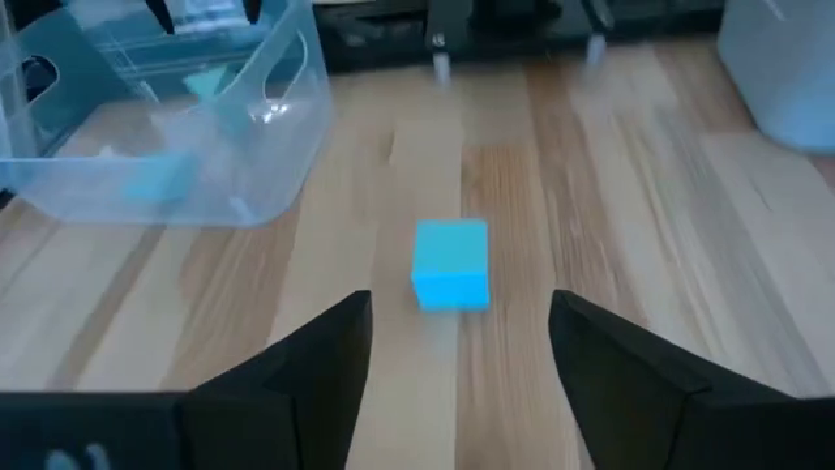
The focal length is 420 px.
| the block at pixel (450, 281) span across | 1.2 inches |
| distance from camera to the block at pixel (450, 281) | 6.9 inches |
